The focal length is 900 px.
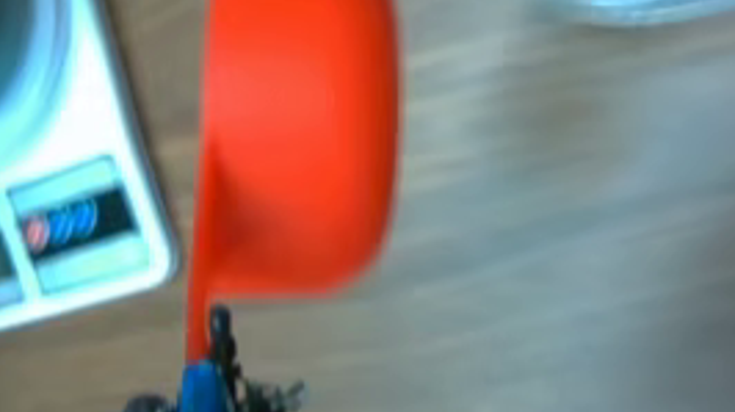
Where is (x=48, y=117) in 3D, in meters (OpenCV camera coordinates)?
(-0.144, -0.039, 0.388)

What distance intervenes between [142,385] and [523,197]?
19.4 cm

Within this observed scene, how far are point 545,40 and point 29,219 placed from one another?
241 millimetres

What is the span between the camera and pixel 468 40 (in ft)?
1.158

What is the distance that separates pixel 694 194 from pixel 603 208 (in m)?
0.030

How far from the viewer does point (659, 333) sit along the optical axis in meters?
0.344

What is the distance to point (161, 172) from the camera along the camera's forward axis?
40.1 cm

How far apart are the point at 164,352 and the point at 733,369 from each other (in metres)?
0.229

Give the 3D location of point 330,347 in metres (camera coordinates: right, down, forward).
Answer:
(-0.017, 0.058, 0.383)

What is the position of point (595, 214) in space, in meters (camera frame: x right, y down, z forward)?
(0.082, 0.002, 0.346)

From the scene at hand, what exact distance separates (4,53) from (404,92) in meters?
0.164

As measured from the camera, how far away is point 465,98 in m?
0.356

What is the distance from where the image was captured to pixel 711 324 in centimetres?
33.9

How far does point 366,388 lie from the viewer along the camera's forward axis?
0.381 meters

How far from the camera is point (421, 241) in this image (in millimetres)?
367

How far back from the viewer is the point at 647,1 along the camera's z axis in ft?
0.869

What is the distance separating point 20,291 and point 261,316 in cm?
11.9

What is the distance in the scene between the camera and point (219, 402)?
86 millimetres
